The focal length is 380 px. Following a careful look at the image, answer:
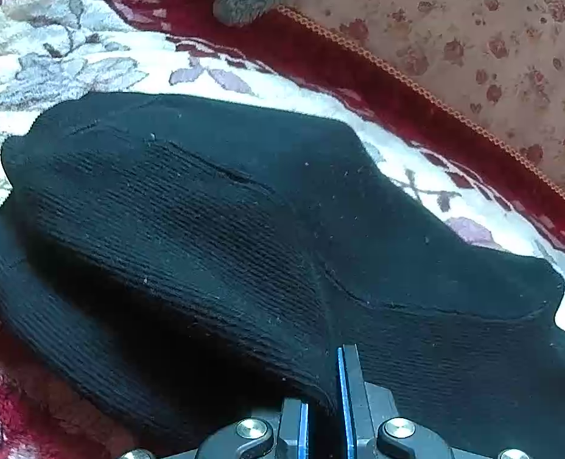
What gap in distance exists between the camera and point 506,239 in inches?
10.50

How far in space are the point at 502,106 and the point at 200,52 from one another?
1.110 ft

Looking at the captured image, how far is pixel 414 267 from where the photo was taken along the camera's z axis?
0.155 metres

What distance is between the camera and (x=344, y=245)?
0.148 metres

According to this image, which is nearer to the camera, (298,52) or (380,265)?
(380,265)

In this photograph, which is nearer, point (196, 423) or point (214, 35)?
point (196, 423)

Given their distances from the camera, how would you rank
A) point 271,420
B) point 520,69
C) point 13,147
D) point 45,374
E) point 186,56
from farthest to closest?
point 520,69 > point 186,56 > point 13,147 > point 45,374 > point 271,420

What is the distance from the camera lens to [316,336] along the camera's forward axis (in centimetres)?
10.8

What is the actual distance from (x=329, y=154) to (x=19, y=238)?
13.4 cm

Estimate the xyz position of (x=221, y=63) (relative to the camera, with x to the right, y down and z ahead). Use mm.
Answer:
(-58, -153, 318)

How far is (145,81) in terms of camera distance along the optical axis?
0.258 metres

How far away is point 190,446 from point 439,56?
0.430 meters

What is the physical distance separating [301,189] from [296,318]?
5.5 cm

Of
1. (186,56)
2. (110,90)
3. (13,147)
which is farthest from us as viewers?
(186,56)

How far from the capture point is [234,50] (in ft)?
1.199

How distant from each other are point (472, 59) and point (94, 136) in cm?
40.0

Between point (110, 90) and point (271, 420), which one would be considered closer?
point (271, 420)

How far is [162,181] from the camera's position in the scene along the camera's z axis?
0.121 metres

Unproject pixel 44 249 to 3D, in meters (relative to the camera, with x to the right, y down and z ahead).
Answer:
(-0.082, 0.005, 0.109)

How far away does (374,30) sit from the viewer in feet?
1.218

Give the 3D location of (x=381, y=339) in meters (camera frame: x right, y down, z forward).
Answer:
(0.036, 0.040, 0.129)

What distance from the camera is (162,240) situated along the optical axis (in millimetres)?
109

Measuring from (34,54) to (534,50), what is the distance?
0.533m
